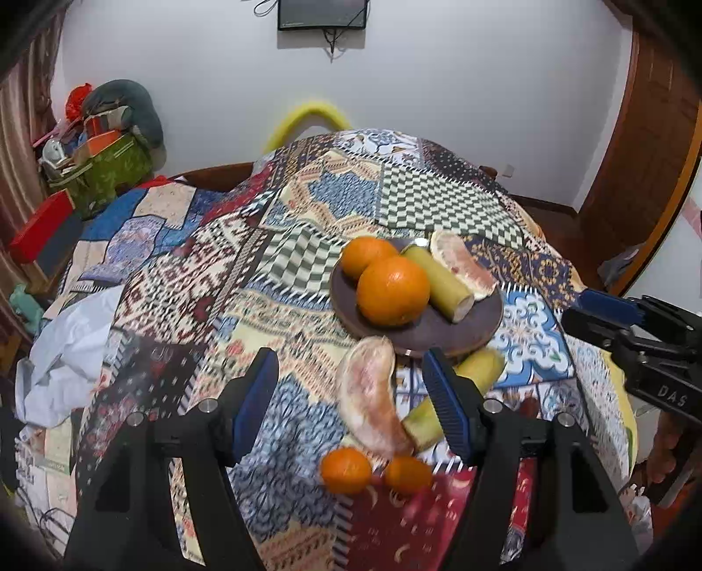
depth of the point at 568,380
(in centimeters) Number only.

21.1

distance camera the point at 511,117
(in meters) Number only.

1.197

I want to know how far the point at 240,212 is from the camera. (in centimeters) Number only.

35.2

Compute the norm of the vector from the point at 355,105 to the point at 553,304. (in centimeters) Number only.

131.2

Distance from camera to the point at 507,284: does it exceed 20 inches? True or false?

false

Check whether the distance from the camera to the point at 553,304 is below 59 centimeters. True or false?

true

